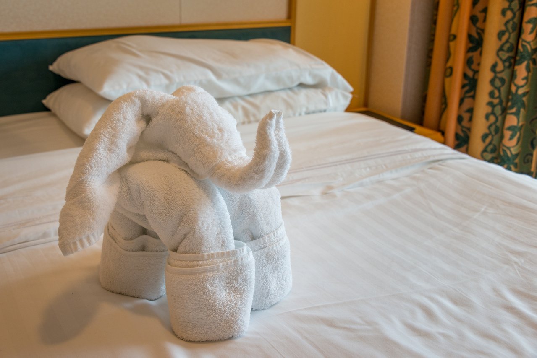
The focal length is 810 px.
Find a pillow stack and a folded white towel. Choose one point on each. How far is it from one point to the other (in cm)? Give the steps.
Pillow stack: at (202, 67), depth: about 174.6 cm
Folded white towel: at (180, 208), depth: about 101.8 cm
Gap in the image plane: about 27.8 cm
Depth gap = 174.6 - 101.8 = 72.8 cm
Straight-line distance = sqrt(gap in the image plane^2 + depth gap^2) = sqrt(27.8^2 + 72.8^2) = 77.9 cm
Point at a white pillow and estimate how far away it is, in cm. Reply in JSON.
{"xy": [238, 107], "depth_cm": 177.9}
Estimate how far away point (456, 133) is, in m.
2.222
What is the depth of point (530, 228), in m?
1.313
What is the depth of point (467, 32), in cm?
211.2
